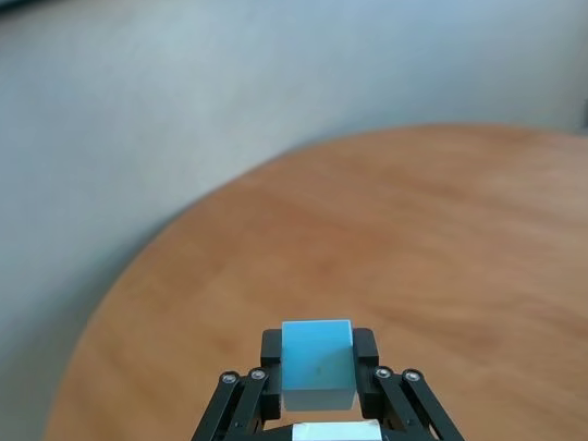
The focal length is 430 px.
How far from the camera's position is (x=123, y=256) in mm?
493

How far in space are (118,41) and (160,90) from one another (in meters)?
0.059

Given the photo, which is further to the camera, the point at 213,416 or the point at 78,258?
the point at 78,258

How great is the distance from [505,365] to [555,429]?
0.046 metres

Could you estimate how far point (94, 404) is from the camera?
32.7cm

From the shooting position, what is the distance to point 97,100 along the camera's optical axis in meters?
0.404

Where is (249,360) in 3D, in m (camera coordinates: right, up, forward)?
(-0.034, -0.109, 0.328)

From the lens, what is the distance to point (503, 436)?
252 millimetres

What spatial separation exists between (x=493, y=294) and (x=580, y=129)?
0.955 metres

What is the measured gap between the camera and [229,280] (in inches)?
15.78

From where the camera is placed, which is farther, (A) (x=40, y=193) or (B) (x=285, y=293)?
(A) (x=40, y=193)

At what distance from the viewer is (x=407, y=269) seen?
0.365 m

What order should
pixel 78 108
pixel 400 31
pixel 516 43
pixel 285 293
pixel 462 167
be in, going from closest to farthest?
pixel 285 293 < pixel 78 108 < pixel 462 167 < pixel 400 31 < pixel 516 43

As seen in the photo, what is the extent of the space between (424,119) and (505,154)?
251mm

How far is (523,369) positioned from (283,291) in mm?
191

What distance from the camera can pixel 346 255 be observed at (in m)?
0.393

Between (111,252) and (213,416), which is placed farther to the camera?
(111,252)

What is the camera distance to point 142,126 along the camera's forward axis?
43.9cm

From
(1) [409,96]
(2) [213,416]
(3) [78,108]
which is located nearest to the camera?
(2) [213,416]

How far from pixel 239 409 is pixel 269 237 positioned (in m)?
0.311

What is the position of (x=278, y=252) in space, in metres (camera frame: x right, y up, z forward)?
(-0.015, -0.031, 0.416)

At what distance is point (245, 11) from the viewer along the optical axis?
44.7 centimetres

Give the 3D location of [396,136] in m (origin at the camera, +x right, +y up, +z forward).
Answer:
(0.126, 0.103, 0.527)
